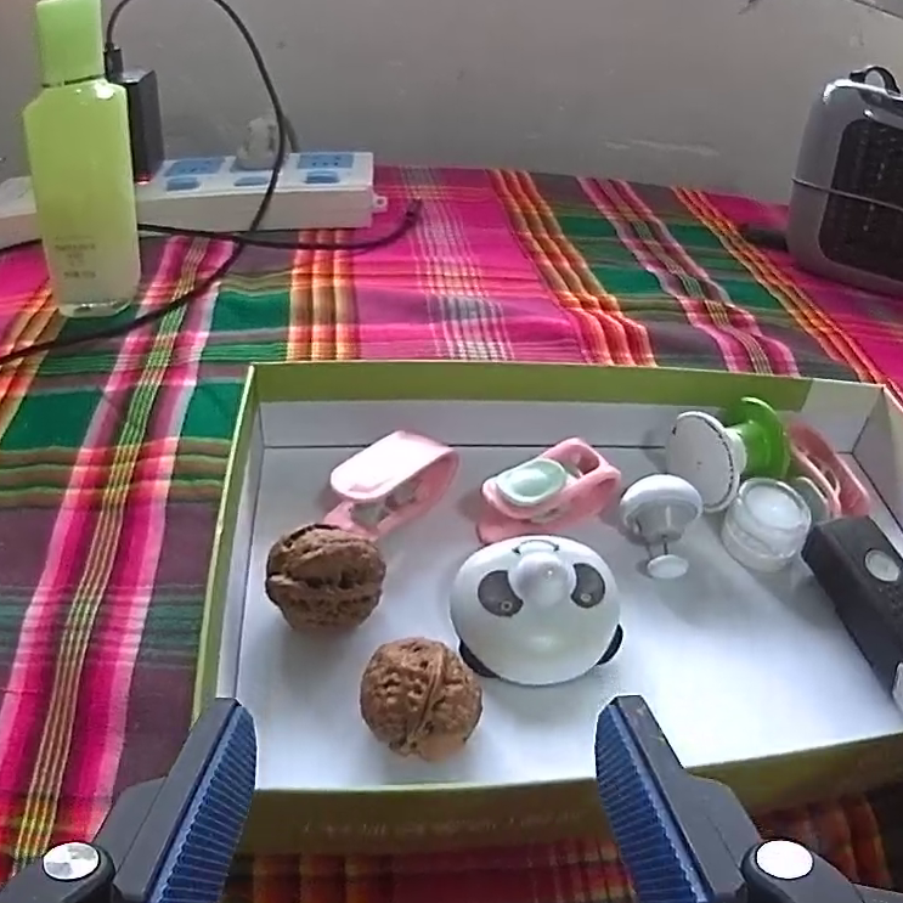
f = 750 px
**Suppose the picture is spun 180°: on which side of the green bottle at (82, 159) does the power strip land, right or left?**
Left

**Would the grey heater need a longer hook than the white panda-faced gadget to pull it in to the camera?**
Yes

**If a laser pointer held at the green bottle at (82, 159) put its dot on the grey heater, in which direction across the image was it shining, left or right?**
Right

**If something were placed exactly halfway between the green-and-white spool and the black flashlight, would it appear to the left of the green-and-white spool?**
No

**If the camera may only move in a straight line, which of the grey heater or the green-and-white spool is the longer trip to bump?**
The grey heater

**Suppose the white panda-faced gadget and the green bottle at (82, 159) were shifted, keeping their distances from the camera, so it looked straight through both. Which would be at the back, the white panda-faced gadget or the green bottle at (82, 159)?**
The green bottle

